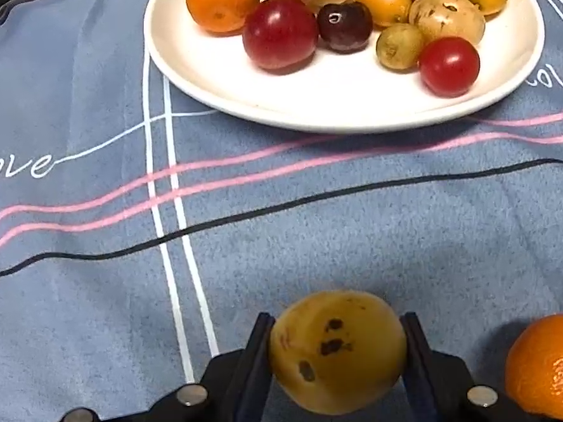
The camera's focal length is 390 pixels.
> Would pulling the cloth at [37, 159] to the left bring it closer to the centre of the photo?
no
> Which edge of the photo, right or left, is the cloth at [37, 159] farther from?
right
